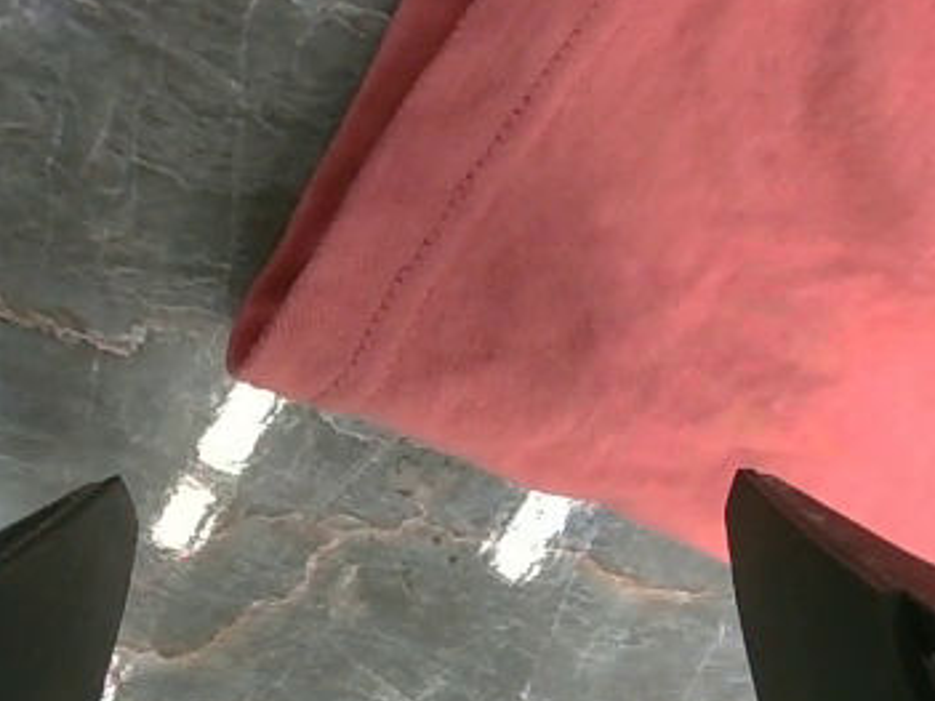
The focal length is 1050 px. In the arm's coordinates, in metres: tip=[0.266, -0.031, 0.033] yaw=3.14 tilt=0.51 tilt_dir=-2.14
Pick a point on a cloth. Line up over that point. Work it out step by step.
Cloth: at (811, 129)
Spot straight below the gripper: (393, 441)
Error right in the picture: about 0.072 m
Error up in the picture: about 0.043 m
Picture right, in the arm's axes = (cos(yaw), sin(yaw)) = (cos(3.14), sin(3.14)) = (-1.000, 0.002)
Picture up, in the arm's axes = (-sin(yaw), cos(yaw)) = (-0.002, -1.000)
Move = error right * picture right + error up * picture up = 0.072 * (-1.000, 0.002) + 0.043 * (-0.002, -1.000) = (-0.072, -0.043) m
New position = tip + move = (0.266, -0.031) + (-0.072, -0.043) = (0.194, -0.074) m
Length of the move = sqrt((-0.072)^2 + (-0.043)^2) = 0.084 m
Lined up before moving (within 0.02 m)? 0.084 >= 0.02, so no
